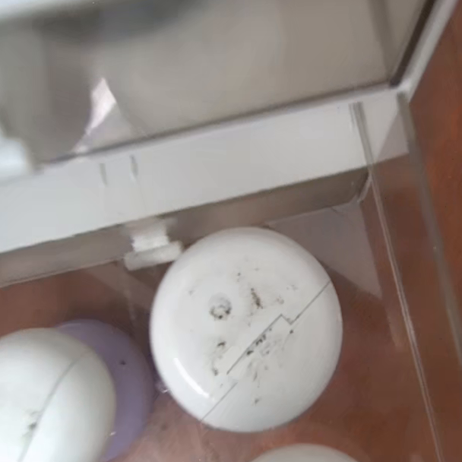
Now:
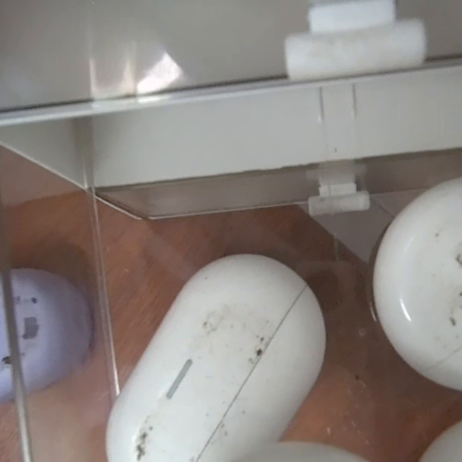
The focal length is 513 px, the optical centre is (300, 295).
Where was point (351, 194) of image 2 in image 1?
[163, 246]
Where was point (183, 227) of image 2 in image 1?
[28, 291]
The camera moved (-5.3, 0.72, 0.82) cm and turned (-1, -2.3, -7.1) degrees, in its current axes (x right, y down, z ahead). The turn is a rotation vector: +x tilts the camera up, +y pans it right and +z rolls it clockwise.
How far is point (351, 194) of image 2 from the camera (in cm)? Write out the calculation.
In image 1: (163, 246)
Lens distortion: small, but non-square pixels can throw off triangulation
Depth by eye ≈ 16.6 cm
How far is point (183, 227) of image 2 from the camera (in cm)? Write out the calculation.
In image 1: (28, 291)
Lens distortion: small, but non-square pixels can throw off triangulation
Depth by eye ≈ 19.5 cm
